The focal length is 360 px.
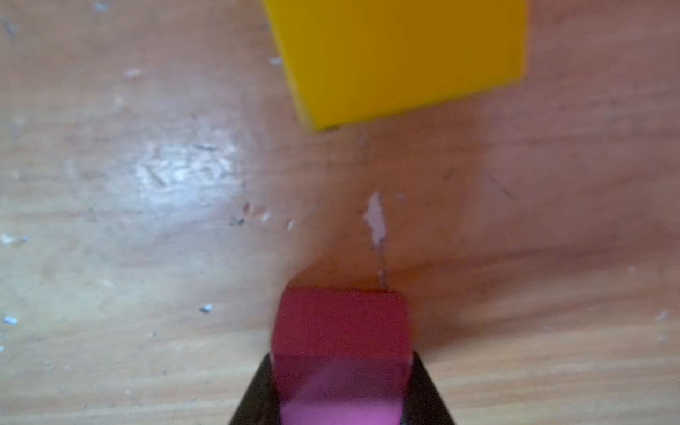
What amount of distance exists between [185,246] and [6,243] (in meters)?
0.040

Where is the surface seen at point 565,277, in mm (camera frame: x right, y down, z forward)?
(51, 13, 84)

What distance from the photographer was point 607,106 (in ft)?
0.193

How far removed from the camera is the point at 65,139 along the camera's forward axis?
0.215 ft

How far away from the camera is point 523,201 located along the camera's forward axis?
0.234ft

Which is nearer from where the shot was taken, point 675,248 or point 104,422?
point 675,248

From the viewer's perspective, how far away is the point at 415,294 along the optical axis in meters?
0.088

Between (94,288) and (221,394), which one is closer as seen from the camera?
(94,288)

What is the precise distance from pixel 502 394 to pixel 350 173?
86 mm

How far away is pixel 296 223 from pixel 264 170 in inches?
0.52

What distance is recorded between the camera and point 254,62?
0.056 m

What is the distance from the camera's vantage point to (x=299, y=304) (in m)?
0.084

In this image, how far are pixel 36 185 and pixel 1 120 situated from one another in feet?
0.043

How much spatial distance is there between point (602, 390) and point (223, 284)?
111 millimetres

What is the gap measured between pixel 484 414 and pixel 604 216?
0.075 m

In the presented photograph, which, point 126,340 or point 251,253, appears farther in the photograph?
point 126,340

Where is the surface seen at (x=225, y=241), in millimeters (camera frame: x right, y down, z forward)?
(-25, 5, 80)

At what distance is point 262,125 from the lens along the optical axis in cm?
6.3

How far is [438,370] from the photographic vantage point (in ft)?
0.351

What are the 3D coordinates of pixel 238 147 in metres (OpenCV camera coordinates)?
(-0.019, -0.011, 0.066)

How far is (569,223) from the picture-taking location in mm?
74

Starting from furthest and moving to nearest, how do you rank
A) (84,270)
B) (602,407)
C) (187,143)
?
(602,407) → (84,270) → (187,143)

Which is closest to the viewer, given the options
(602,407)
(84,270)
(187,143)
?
(187,143)
